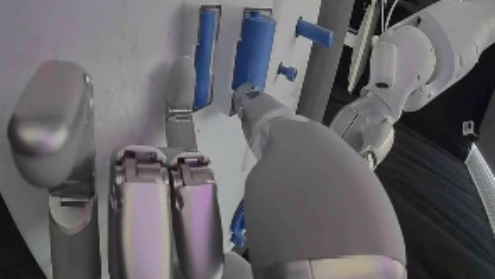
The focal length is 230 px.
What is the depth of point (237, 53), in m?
0.160
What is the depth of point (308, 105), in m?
0.461
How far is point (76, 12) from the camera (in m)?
0.082
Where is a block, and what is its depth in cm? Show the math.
Location: (254, 39)
Opposite edges: (236, 48), (271, 54)
Apparent span = sqrt((271 - 236)^2 + (54 - 48)^2) = 36 px
Real span ≈ 2.6 cm
Depth = focal length * real span / apparent span = 230 * 2.6 / 36 = 16.6 cm
